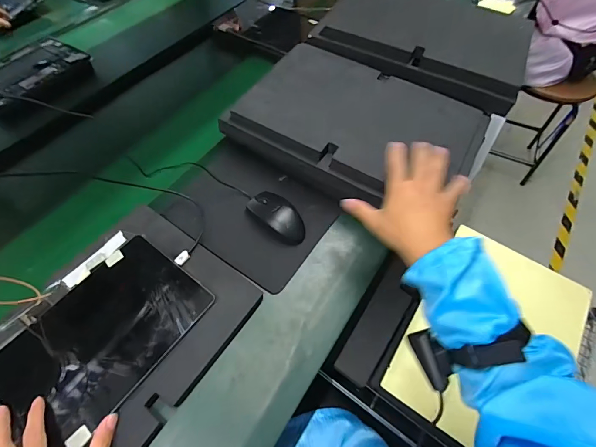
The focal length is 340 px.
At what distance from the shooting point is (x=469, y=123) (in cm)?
63.8

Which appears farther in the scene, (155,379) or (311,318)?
(311,318)

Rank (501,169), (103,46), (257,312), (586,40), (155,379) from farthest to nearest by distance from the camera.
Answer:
(501,169) → (586,40) → (103,46) → (257,312) → (155,379)

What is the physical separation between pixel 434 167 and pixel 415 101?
0.24 metres

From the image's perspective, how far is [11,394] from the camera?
38.6cm

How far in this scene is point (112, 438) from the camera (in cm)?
37.9

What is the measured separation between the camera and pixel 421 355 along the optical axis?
446mm

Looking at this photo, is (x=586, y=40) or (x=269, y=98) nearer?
(x=269, y=98)

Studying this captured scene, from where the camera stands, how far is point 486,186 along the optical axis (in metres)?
1.76

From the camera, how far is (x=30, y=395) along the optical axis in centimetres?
38.5

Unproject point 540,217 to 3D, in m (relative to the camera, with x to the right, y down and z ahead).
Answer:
(1.051, -0.029, 1.549)

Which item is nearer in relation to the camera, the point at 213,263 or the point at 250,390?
the point at 250,390

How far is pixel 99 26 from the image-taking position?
3.234 ft

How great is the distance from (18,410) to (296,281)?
378mm

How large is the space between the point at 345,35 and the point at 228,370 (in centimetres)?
67.3

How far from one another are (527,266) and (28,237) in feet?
3.00

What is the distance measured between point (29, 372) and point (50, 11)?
3.573ft

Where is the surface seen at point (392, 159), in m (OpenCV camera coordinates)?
(0.133, -0.092, 0.492)

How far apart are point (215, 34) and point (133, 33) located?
1.246ft

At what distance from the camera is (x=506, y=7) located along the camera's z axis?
953 millimetres

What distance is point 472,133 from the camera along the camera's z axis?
0.63 metres

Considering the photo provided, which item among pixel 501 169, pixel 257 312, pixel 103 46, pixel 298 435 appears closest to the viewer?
pixel 257 312

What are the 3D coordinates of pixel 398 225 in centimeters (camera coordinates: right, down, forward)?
(12.9, 0.2, 44.9)
